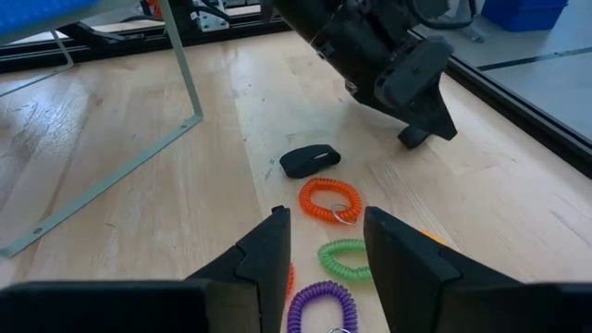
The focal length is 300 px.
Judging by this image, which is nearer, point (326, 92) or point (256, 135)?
point (256, 135)

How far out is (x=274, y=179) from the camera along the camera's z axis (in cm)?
29.1

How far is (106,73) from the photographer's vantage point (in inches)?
18.63

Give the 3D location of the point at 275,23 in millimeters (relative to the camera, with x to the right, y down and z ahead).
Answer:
(-42, -272, 556)

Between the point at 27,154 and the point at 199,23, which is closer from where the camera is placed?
the point at 27,154

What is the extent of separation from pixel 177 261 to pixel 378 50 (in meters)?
0.24

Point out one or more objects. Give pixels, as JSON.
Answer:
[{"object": "rings", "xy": [326, 213]}]

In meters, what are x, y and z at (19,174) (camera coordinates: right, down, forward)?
(-0.291, 0.006, 0.310)

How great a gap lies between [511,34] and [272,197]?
322.0 cm

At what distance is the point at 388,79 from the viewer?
208 millimetres

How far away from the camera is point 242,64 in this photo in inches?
18.68

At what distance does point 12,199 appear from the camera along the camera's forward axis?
0.933 ft

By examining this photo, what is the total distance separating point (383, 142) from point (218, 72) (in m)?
0.28

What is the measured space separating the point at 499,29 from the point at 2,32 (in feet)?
11.27

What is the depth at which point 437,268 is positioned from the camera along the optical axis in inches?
2.44

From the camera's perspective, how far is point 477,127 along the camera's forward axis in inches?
13.19

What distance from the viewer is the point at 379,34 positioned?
25.4cm

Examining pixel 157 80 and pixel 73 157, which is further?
pixel 157 80
